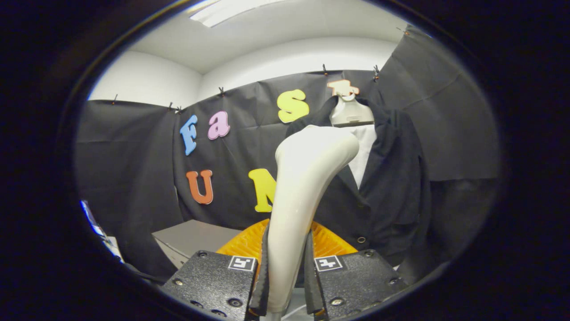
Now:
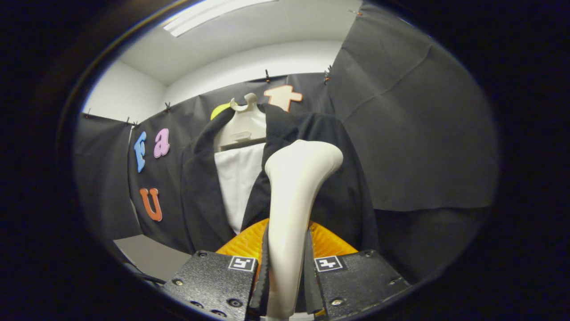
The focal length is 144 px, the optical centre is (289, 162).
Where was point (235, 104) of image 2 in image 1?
[341, 96]
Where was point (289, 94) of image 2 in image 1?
[348, 88]
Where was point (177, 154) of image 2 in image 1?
[240, 135]
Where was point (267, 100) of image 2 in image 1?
[331, 91]
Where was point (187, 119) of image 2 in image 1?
[249, 103]
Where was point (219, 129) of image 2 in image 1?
[330, 112]
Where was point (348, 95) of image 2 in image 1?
[397, 94]
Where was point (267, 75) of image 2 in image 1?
[324, 68]
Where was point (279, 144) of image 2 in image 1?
[386, 128]
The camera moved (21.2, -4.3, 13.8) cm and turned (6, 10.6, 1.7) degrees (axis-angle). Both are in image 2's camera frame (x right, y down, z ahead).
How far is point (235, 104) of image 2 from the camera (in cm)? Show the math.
Same point in image 1: (341, 96)
Lens distortion: too large to triangulate
Depth ≈ 29.9 cm
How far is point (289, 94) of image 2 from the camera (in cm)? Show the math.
Same point in image 1: (348, 88)
Lens distortion: too large to triangulate
Depth ≈ 67.6 cm
